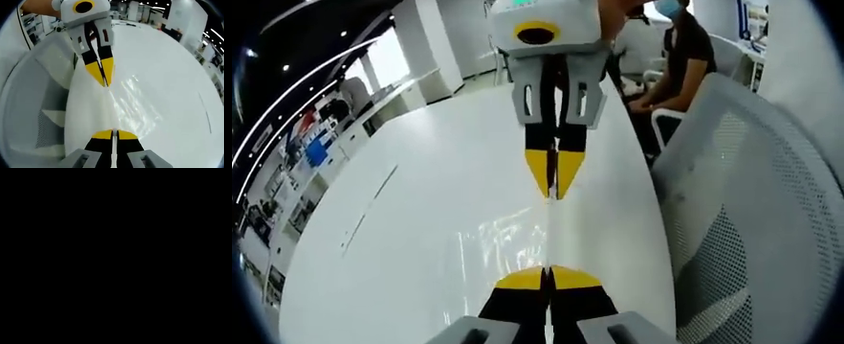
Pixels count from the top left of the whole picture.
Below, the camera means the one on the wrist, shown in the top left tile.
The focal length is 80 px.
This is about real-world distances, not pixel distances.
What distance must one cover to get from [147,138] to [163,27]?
10.095 feet

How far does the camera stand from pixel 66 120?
174 mm

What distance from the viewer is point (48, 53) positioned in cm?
23.0

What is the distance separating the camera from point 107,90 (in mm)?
238

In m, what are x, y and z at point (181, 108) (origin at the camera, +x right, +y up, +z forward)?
(0.244, -0.081, 0.206)

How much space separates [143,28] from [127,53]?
0.952 metres

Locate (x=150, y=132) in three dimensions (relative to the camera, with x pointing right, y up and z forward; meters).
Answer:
(0.095, -0.120, 0.165)

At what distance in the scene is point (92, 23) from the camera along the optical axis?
11.3cm

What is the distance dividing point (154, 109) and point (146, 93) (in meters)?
0.060

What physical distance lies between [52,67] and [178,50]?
3.134ft

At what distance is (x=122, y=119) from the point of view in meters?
0.187

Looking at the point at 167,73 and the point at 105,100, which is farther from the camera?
the point at 167,73

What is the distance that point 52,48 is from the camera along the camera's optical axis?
24.2 centimetres

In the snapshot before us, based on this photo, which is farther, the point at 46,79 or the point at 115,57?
the point at 115,57

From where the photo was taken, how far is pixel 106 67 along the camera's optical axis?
0.463 feet

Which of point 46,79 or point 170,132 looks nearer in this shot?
point 170,132

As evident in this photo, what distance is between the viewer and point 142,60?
34.9cm
